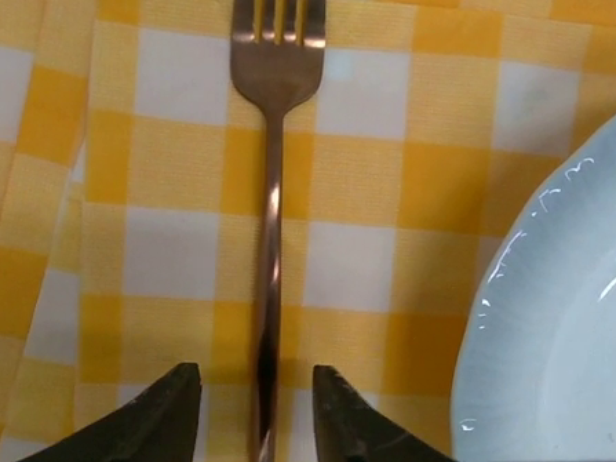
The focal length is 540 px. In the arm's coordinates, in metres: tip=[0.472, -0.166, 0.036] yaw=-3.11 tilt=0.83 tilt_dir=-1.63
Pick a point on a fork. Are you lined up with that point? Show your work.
Fork: pixel (276, 55)
Where the gripper would land if lowered vertically: (262, 362)
Gap right in the image ~ 0.004 m
Gap up in the image ~ 0.085 m
Image right, in the arm's axes = (cos(yaw), sin(yaw)) = (cos(-3.11), sin(-3.11)) = (-1.000, -0.032)
Image up, in the arm's axes = (-sin(yaw), cos(yaw)) = (0.032, -1.000)
Move = gap right * image right + gap up * image up = 0.004 * (-1.000, -0.032) + 0.085 * (0.032, -1.000) = (-0.001, -0.085) m
Goal = tip + move = (0.472, -0.166) + (-0.001, -0.085) = (0.471, -0.251) m
Distance to move = sqrt((-0.001)**2 + (-0.085)**2) = 0.085 m
Lined up (within 0.02 m)? 0.085 >= 0.02, so no
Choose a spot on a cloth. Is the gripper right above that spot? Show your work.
Cloth: pixel (83, 131)
Where the gripper would land if lowered vertically: (262, 362)
Gap right in the image ~ -0.049 m
Gap up in the image ~ 0.065 m
Image right, in the arm's axes = (cos(yaw), sin(yaw)) = (cos(-3.11), sin(-3.11)) = (-1.000, -0.032)
Image up, in the arm's axes = (-sin(yaw), cos(yaw)) = (0.032, -1.000)
Move = gap right * image right + gap up * image up = -0.049 * (-1.000, -0.032) + 0.065 * (0.032, -1.000) = (0.051, -0.063) m
Goal = tip + move = (0.472, -0.166) + (0.051, -0.063) = (0.523, -0.229) m
Distance to move = sqrt(0.051**2 + (-0.063)**2) = 0.081 m
Lined up (within 0.02 m)? 0.081 >= 0.02, so no
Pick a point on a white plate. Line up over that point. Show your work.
White plate: pixel (591, 355)
Where the gripper would land if lowered vertically: (262, 362)
Gap right in the image ~ 0.099 m
Gap up in the image ~ 0.001 m
Image right, in the arm's axes = (cos(yaw), sin(yaw)) = (cos(-3.11), sin(-3.11)) = (-1.000, -0.032)
Image up, in the arm's axes = (-sin(yaw), cos(yaw)) = (0.032, -1.000)
Move = gap right * image right + gap up * image up = 0.099 * (-1.000, -0.032) + 0.001 * (0.032, -1.000) = (-0.099, -0.004) m
Goal = tip + move = (0.472, -0.166) + (-0.099, -0.004) = (0.373, -0.170) m
Distance to move = sqrt((-0.099)**2 + (-0.004)**2) = 0.099 m
Lined up already (within 0.02 m)? 0.099 >= 0.02, so no
